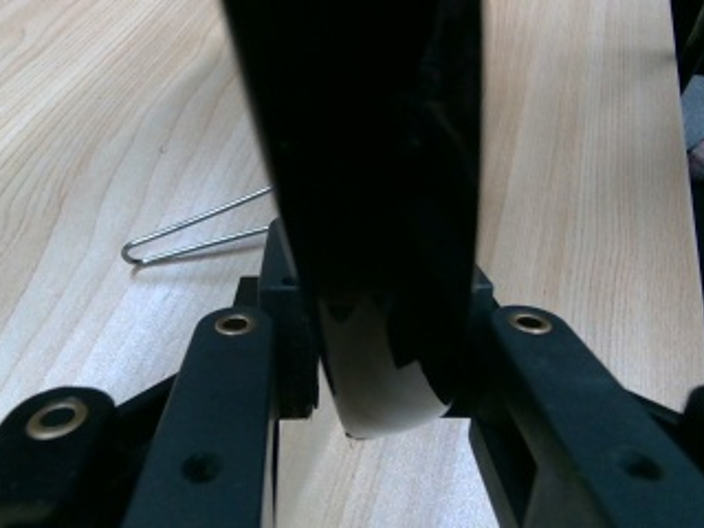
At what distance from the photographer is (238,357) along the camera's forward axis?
0.07 metres

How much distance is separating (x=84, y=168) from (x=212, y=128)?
0.194 feet

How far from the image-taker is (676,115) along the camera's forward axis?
10.32 inches

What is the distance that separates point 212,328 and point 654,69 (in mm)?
312

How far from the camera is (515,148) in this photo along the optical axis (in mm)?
235

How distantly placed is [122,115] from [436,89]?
21.7 centimetres

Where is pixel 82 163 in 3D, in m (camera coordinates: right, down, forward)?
(-0.119, -0.044, 0.202)

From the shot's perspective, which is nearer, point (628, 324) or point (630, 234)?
point (628, 324)

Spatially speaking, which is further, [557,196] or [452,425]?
[557,196]

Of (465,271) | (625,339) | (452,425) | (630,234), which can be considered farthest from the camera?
(630,234)

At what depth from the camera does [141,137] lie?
0.21 metres

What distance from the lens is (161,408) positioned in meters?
0.07

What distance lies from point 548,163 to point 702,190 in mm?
187

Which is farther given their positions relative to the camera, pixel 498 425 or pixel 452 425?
pixel 452 425

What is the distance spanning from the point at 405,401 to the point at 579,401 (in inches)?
1.06

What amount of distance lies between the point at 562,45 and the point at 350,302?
292 millimetres

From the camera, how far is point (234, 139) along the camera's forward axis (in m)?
0.22

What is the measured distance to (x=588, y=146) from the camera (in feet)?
0.79

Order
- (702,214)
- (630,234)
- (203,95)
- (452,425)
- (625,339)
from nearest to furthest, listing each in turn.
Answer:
(452,425) → (625,339) → (630,234) → (203,95) → (702,214)

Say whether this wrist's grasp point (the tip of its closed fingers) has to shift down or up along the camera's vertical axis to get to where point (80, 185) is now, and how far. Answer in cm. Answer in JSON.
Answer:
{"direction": "up", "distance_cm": 2.9}

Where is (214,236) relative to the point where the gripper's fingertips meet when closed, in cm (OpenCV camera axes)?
(-5.3, -0.6, 8.0)

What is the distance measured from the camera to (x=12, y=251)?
17.4cm

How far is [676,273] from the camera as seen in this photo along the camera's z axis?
0.20 m

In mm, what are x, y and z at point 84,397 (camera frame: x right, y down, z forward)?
(-36, 18, 62)

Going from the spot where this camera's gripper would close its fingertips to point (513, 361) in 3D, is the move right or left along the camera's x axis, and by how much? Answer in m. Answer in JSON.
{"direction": "right", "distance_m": 0.026}

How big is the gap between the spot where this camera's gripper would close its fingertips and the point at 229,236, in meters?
0.09

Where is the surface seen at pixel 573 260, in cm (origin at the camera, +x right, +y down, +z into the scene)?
(9.0, -0.1, 20.1)
